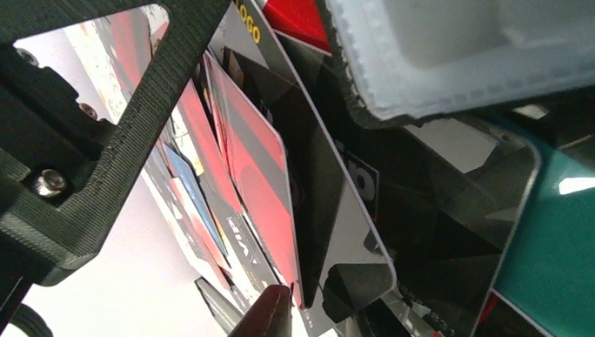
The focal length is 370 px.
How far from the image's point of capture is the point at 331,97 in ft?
0.263

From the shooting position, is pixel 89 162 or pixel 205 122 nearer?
pixel 89 162

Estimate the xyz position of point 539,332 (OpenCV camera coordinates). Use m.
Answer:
(0.041, 0.028, 0.061)

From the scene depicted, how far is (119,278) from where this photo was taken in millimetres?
598

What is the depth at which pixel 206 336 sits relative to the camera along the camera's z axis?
657 millimetres

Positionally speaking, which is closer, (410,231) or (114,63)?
(410,231)

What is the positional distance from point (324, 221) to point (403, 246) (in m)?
0.022

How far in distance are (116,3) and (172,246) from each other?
598 mm

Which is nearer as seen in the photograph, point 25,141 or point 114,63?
point 25,141

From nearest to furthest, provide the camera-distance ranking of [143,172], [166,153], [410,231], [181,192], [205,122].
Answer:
[410,231] → [205,122] → [166,153] → [181,192] → [143,172]

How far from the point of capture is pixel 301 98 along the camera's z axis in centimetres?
8.7

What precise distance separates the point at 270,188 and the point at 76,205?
0.175 feet

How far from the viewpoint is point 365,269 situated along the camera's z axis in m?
0.084

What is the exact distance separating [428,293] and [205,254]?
329mm

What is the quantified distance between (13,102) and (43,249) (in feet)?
0.122

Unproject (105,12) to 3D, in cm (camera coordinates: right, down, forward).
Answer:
(-4.3, -3.5, 8.5)

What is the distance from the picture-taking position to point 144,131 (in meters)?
0.095

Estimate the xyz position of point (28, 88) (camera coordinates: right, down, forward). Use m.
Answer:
(-0.073, -0.022, 0.105)

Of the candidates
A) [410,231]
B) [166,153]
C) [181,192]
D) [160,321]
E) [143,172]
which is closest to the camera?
[410,231]

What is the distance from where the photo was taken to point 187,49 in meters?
0.092

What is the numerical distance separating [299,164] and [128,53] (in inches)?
7.40

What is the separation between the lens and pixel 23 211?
89mm

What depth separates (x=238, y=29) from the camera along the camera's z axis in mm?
102
